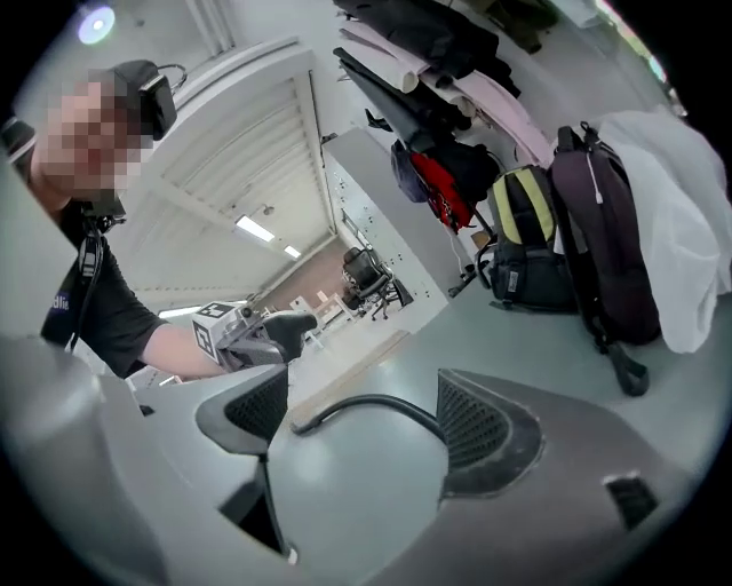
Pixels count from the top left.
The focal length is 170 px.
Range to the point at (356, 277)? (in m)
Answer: 2.885 meters.
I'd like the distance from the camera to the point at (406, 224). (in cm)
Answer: 130.4 centimeters.
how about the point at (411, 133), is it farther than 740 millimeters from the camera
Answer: No.
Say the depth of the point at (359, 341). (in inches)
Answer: 92.0 inches.
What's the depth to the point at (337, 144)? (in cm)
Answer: 125.4 centimeters.
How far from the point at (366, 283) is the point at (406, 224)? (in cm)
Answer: 160.6 centimeters.
